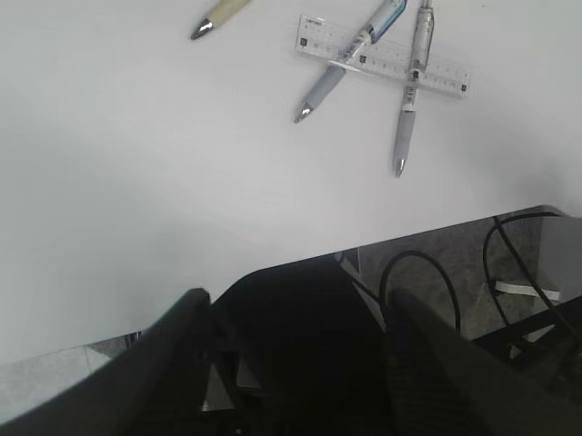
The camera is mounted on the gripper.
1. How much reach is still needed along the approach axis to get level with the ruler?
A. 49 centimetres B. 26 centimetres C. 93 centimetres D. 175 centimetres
B
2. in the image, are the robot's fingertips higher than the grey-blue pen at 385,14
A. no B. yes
A
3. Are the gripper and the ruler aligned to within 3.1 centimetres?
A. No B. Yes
A
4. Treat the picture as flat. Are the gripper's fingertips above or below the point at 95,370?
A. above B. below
A
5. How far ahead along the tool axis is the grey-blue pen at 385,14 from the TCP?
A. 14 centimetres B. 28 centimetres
B
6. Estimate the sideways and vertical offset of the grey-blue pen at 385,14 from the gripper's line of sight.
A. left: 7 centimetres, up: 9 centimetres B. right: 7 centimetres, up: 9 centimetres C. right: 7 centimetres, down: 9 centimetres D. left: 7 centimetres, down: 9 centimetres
B
